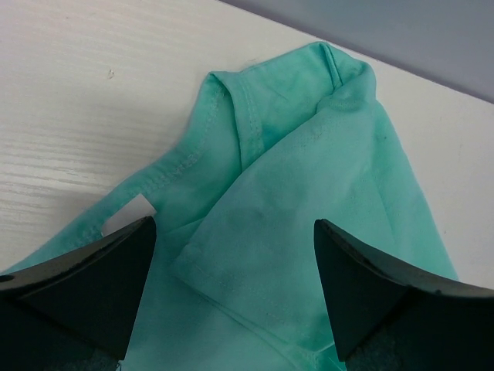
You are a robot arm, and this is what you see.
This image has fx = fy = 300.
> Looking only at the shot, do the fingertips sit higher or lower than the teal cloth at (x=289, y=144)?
Lower.
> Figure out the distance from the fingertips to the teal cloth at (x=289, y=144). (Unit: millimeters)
About 51 millimeters.
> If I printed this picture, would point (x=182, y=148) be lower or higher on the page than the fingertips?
Higher.
